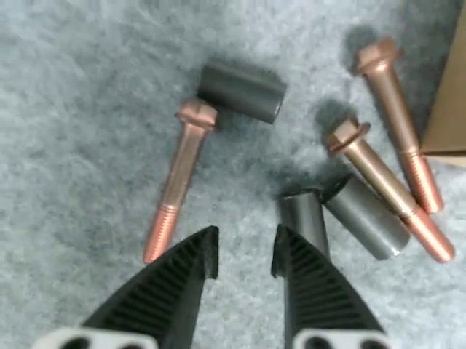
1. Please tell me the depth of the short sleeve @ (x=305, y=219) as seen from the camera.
around 5.2 inches
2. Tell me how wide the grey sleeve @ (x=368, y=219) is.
around 0.7 inches
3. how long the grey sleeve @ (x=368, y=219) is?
around 1.3 inches
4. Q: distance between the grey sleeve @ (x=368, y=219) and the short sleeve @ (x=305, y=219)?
around 0.9 inches
